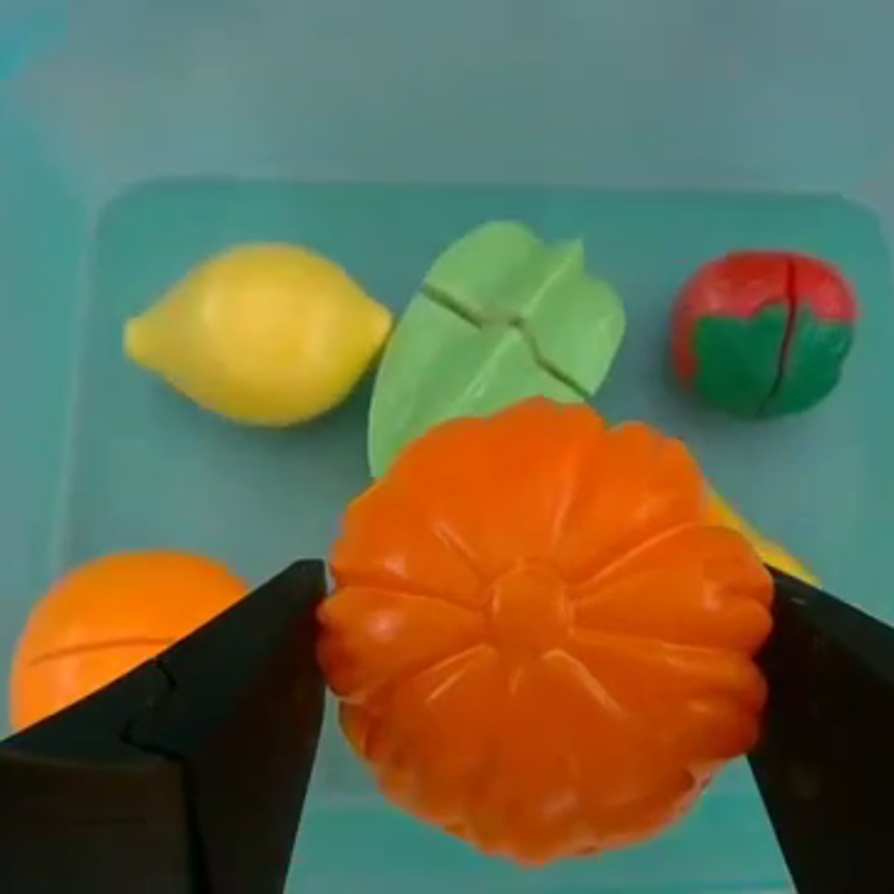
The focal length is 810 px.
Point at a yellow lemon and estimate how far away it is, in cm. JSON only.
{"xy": [261, 336], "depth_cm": 17.8}
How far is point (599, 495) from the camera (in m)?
0.08
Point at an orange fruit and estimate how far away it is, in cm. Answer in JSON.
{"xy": [135, 599], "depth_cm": 15.2}
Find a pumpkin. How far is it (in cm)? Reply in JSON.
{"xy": [550, 607], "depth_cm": 7.2}
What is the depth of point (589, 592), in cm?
7.3
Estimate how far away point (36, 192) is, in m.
0.20
